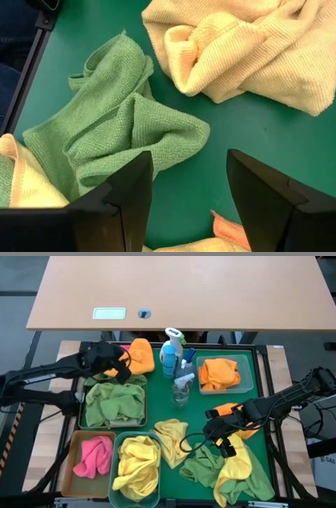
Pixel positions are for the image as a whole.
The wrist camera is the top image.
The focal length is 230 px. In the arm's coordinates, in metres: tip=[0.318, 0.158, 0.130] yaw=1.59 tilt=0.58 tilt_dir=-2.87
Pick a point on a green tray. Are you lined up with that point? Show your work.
Green tray: pixel (279, 140)
Where the gripper would land: (197, 167)
Offset right in the image ≈ 0.084 m
Offset up in the image ≈ 0.026 m
Image right, in the arm's axes = (cos(yaw), sin(yaw)) = (cos(1.59), sin(1.59)) = (-0.019, 1.000)
Image up, in the arm's axes = (-sin(yaw), cos(yaw)) = (-1.000, -0.019)
Move = offset right * image right + offset up * image up = 0.084 * (-0.019, 1.000) + 0.026 * (-1.000, -0.019) = (-0.028, 0.084) m
New position = tip + move = (0.318, 0.158) + (-0.028, 0.084) = (0.290, 0.242) m
Distance to move = sqrt((-0.028)^2 + 0.084^2) = 0.089 m
Lined up (within 0.02 m)? 0.089 >= 0.02, so no
